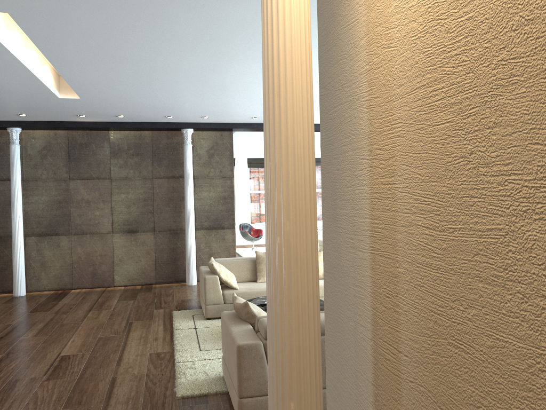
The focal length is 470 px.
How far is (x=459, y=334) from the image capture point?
1.10 metres

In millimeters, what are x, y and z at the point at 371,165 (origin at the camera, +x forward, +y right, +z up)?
(1553, 323, 130)

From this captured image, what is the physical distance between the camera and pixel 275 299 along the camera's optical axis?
1.47m

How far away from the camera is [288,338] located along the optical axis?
4.76 ft

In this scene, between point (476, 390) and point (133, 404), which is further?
point (133, 404)

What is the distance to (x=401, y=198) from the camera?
1.36 metres

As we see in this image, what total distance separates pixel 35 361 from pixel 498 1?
5.14m

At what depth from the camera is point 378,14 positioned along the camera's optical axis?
147cm

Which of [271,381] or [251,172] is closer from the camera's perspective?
[271,381]

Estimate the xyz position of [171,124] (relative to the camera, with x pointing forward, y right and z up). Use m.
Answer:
(8.56, -1.84, 1.46)

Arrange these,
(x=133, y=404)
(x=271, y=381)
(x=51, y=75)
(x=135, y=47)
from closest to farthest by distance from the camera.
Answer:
(x=271, y=381) < (x=133, y=404) < (x=135, y=47) < (x=51, y=75)

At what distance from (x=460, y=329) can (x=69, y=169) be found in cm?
863

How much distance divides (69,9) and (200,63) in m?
1.62

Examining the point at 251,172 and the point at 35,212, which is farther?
the point at 251,172

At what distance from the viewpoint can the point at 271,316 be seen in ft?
4.89

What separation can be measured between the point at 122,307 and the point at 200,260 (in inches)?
89.5

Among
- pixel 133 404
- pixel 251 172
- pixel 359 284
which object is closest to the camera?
pixel 359 284

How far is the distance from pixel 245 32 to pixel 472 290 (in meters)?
3.49

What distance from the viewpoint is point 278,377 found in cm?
147

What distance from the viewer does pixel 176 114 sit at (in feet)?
25.6

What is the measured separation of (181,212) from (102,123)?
214 centimetres

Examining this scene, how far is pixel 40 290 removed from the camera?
27.9ft

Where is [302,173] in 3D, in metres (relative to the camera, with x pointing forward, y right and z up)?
(1.45, 0.09, 0.10)
